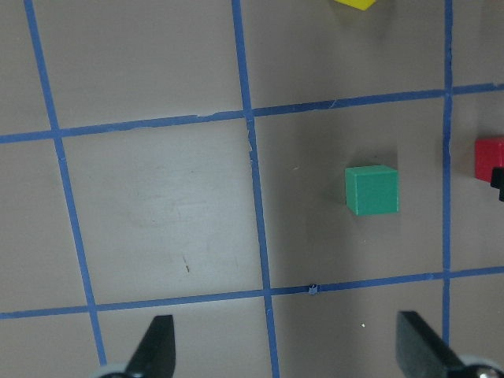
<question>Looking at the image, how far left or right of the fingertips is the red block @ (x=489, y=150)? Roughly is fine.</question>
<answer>26 centimetres to the right</answer>
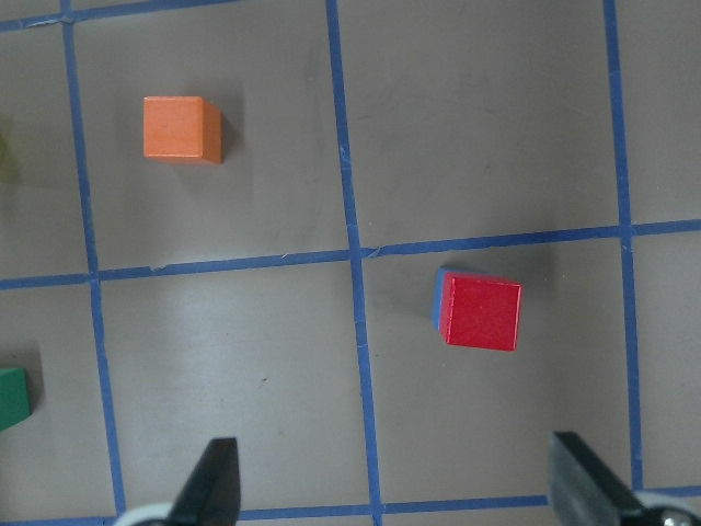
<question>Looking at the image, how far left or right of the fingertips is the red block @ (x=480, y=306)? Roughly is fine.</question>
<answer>8 centimetres to the right</answer>
